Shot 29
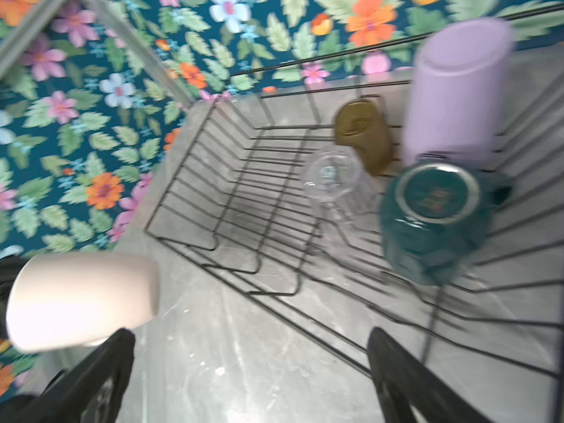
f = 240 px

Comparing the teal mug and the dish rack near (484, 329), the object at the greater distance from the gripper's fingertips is the dish rack.
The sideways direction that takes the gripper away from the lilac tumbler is left.
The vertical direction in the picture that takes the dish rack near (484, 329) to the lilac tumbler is up.
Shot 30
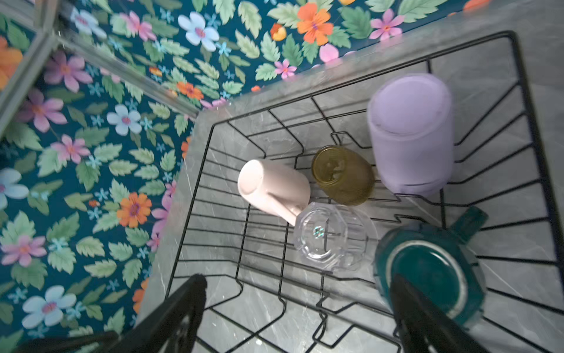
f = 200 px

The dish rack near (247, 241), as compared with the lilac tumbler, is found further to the left in the image.
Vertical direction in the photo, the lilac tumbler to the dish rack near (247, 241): down.
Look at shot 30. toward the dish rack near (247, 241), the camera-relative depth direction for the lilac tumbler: farther
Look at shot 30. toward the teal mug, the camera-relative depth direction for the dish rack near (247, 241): closer
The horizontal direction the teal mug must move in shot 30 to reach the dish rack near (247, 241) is left.
